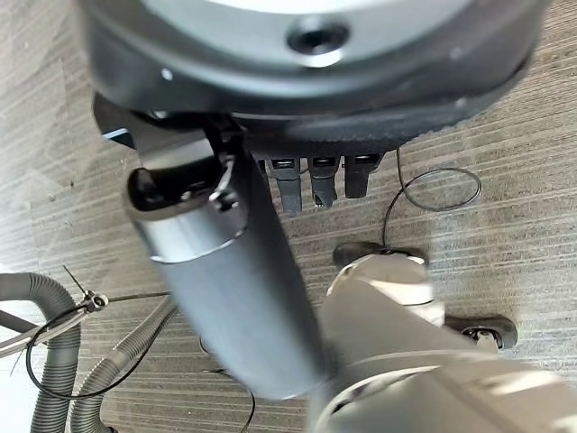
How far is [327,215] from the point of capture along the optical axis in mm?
683

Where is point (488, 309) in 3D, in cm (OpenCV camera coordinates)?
(41.4, 17.1, 56.0)

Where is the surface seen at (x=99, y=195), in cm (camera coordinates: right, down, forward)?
(-69.5, -11.6, 101.9)

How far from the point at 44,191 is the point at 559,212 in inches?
66.50

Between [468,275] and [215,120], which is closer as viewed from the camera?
[215,120]

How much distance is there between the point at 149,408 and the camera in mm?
921

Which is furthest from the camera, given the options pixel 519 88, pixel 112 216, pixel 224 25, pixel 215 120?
pixel 112 216

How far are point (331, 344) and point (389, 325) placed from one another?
0.040 m

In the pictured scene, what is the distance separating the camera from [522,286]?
53.6 cm

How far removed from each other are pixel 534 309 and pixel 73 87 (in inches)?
63.41

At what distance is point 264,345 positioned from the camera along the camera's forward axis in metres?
0.077

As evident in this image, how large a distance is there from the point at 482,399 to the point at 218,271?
0.391ft

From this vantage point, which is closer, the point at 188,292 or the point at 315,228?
the point at 188,292

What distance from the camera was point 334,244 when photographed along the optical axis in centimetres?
67.6

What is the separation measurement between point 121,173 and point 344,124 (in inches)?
43.30

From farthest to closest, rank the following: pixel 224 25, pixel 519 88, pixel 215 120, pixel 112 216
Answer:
pixel 112 216 → pixel 519 88 → pixel 215 120 → pixel 224 25

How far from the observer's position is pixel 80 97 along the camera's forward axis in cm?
106.6

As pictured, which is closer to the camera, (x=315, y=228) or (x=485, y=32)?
(x=485, y=32)

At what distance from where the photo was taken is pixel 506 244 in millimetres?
543

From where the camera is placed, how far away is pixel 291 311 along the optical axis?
0.077 m

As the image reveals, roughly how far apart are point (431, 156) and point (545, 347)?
436 millimetres

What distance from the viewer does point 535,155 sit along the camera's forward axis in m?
0.523

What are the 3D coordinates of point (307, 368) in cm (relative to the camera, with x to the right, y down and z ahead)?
(0.7, 4.6, 8.8)
